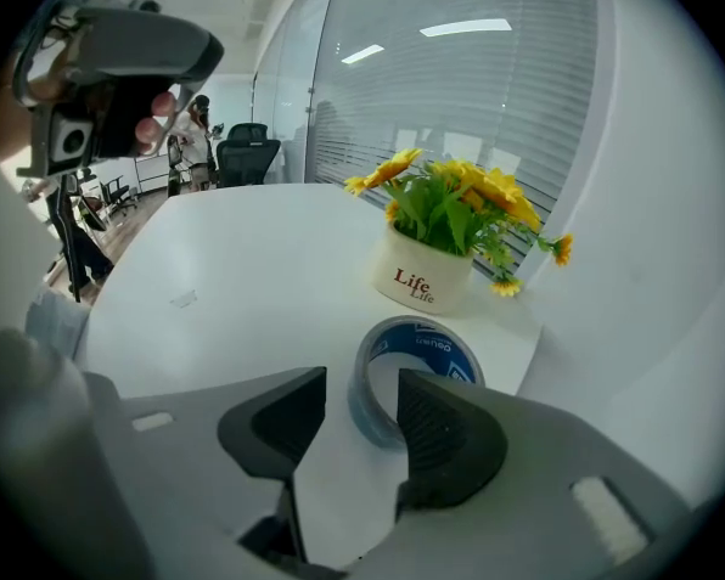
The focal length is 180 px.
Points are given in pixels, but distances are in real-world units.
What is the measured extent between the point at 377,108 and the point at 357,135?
0.13 metres

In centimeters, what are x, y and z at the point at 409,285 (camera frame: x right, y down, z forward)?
(5.1, -0.5, 19.4)

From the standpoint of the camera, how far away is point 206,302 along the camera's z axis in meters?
0.16

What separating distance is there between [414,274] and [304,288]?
123mm

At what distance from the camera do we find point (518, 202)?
0.11 meters

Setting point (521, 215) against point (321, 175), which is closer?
point (521, 215)

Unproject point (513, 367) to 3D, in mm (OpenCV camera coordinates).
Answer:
(169, 90, 164)

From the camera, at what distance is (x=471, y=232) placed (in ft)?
0.52

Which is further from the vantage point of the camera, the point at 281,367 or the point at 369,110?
the point at 369,110

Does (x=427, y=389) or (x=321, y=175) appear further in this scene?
(x=321, y=175)

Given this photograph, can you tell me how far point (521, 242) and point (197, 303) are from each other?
1.562ft

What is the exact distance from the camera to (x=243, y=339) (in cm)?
14.2

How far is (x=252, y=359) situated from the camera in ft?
0.43

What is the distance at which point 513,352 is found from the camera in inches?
7.14

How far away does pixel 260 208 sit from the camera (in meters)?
0.37

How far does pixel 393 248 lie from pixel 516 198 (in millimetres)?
122

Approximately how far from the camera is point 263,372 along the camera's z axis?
4.98 inches
